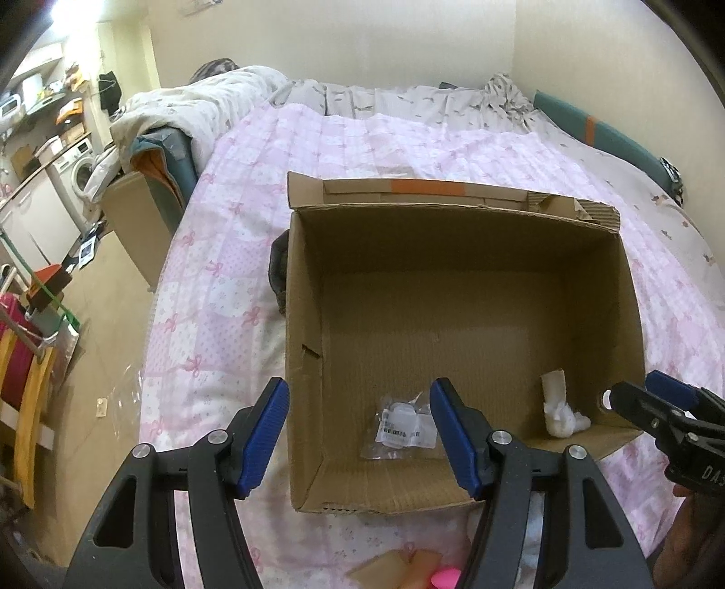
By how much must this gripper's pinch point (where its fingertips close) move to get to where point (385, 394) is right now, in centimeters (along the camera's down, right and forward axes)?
(3.8, 2.2, 9.7)

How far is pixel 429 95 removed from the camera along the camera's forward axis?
96.8 cm

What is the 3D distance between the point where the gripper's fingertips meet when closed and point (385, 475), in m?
0.102

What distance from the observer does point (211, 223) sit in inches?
13.94

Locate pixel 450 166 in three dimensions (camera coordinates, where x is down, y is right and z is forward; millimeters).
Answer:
(-285, 183, 490)

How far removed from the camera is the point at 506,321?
9.64 inches

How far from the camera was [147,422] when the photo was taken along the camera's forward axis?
0.758 ft

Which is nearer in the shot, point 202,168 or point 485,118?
point 202,168

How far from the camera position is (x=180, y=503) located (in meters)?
0.162

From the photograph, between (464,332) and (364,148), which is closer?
(464,332)

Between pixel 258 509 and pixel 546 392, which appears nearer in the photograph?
pixel 258 509

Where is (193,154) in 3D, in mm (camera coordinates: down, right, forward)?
(-264, -286, 363)

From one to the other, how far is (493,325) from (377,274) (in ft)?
0.397

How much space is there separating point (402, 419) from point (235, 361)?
0.171 metres

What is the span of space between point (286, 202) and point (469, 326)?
336 mm

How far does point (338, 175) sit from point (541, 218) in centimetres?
44.0

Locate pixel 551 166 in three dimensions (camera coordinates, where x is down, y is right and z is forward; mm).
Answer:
(-394, 533, 564)

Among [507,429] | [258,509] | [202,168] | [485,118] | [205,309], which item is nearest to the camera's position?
[258,509]

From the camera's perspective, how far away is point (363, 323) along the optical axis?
0.248 metres

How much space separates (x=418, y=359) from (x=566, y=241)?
0.171 metres

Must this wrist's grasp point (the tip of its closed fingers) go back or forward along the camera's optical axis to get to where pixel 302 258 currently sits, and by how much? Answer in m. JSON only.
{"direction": "forward", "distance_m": 0.045}

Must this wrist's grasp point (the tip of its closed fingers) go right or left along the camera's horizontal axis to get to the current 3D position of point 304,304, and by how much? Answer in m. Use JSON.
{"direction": "left", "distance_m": 0.035}

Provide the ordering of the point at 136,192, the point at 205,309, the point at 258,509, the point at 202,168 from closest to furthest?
1. the point at 258,509
2. the point at 205,309
3. the point at 202,168
4. the point at 136,192

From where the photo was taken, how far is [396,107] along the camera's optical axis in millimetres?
772

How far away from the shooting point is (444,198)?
323 millimetres

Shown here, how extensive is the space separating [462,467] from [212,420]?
0.229m

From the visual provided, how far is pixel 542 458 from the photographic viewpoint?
63 millimetres
